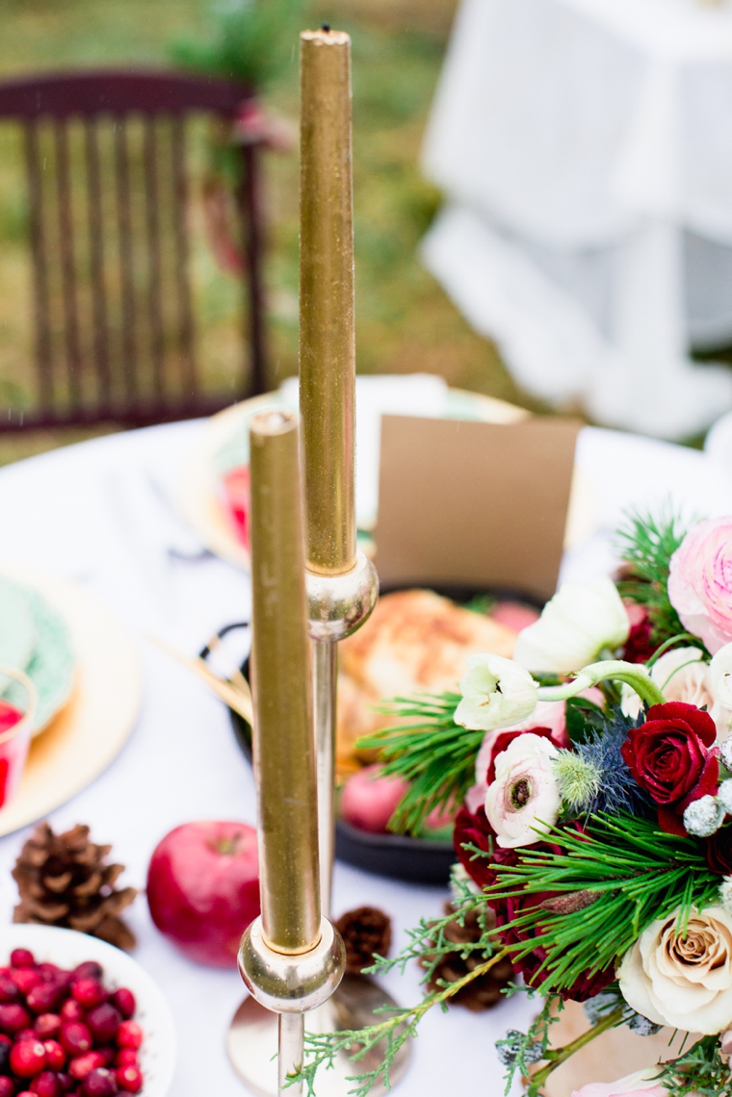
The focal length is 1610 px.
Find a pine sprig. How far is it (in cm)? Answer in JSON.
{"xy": [616, 883], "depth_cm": 65.4}
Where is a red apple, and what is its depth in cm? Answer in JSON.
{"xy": [205, 888], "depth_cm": 84.0}
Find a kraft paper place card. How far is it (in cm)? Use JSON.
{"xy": [474, 503], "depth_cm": 104.0}
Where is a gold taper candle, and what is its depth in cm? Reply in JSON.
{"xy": [326, 299], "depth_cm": 65.5}
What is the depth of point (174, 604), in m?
1.138
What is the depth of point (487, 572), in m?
1.067
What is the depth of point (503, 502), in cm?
102.6
